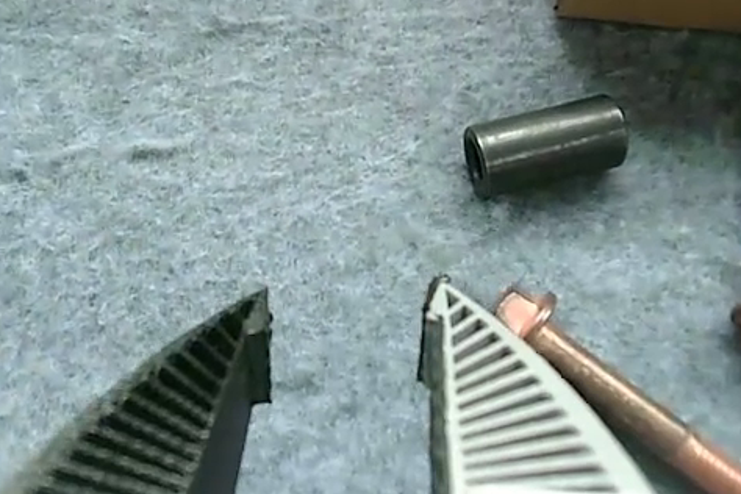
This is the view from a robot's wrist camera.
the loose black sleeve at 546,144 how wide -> 0.017 metres.
